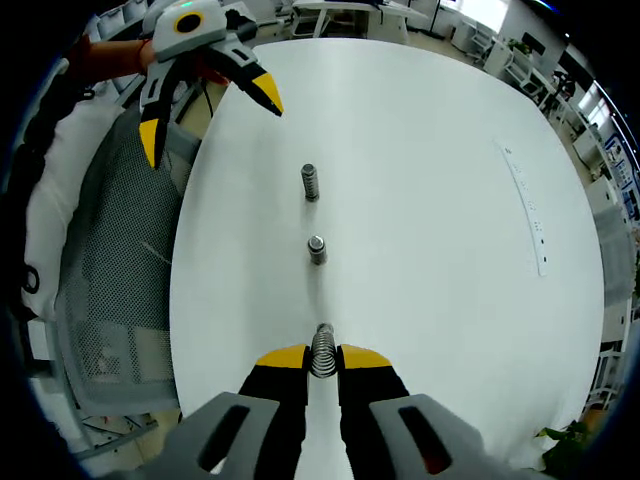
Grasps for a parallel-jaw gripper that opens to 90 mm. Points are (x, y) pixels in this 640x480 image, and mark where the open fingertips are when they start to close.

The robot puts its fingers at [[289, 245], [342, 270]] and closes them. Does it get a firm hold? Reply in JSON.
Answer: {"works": true}

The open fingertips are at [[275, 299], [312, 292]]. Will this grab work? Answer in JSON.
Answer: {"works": false, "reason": "misses"}

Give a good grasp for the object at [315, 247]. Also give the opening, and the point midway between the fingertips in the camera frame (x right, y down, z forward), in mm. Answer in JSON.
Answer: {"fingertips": [[299, 256], [335, 249]], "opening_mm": 36, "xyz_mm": [-6, 5, 206]}

